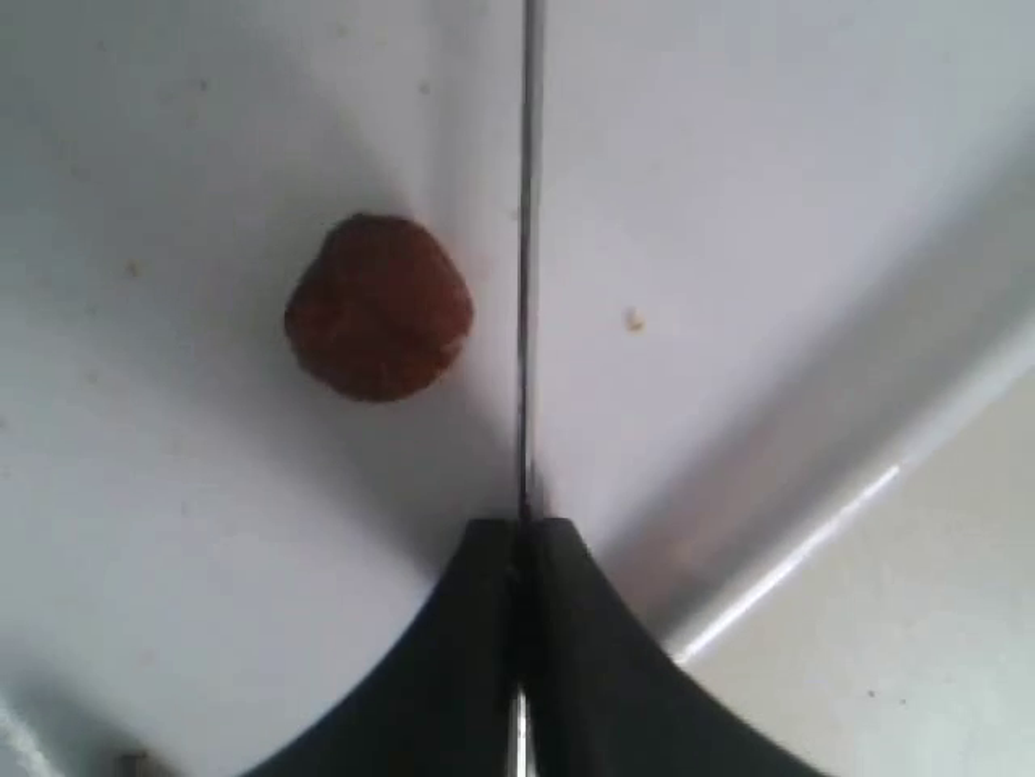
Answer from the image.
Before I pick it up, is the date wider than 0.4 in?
yep
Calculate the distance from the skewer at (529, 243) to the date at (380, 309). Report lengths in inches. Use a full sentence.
As the crow flies, the skewer to the date is 0.9 in.
